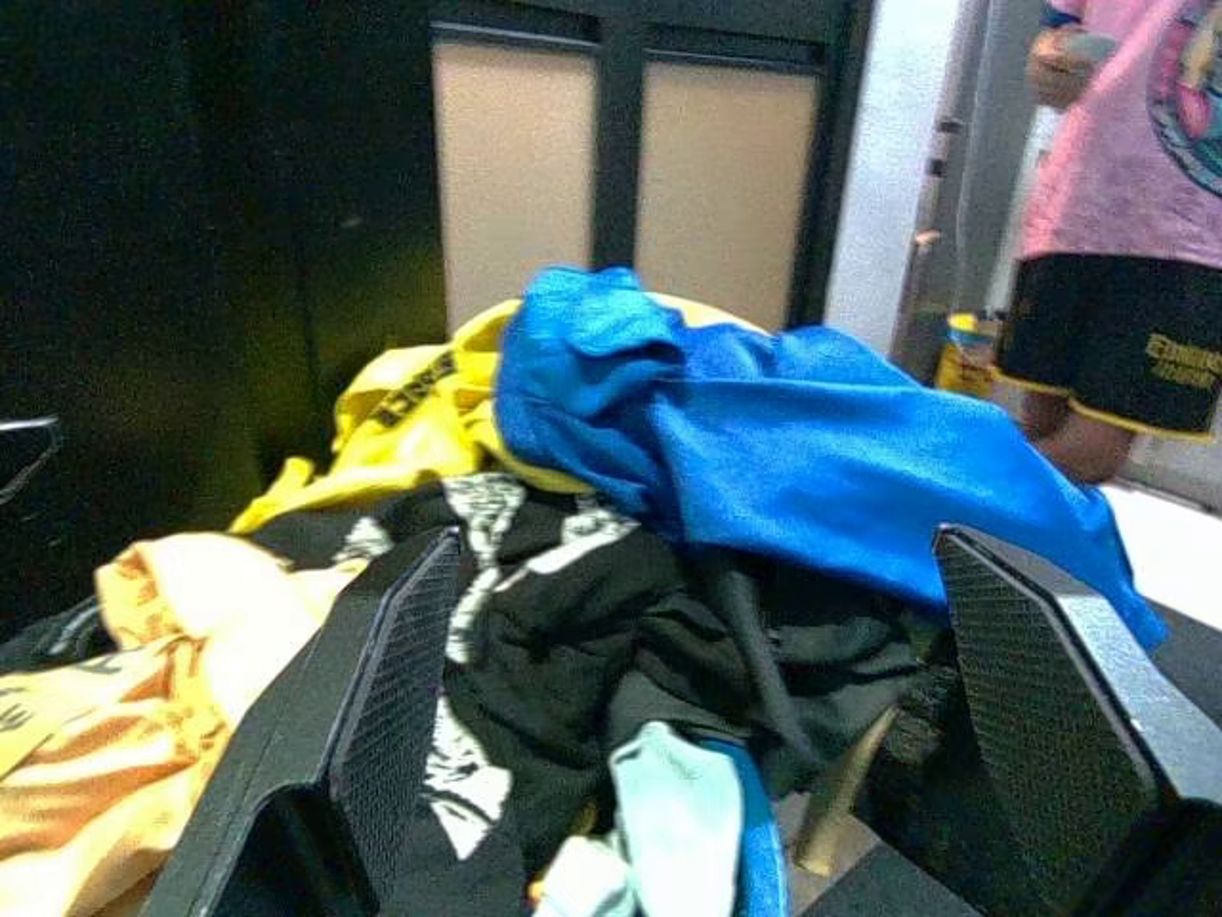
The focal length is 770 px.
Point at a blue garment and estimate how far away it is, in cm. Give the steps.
Pixel: (804, 449)
Edges: (500, 362), (1121, 540)
Apparent size = √((1121 - 500)² + (540 - 362)²) = 646 px
Physical size ≈ 27.6 cm
Depth = focal length × physical size / apparent size = 770 × 27.6 / 646 = 32.9 cm
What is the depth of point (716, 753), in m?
0.284
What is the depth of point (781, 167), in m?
0.939
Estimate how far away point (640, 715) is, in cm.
30.2
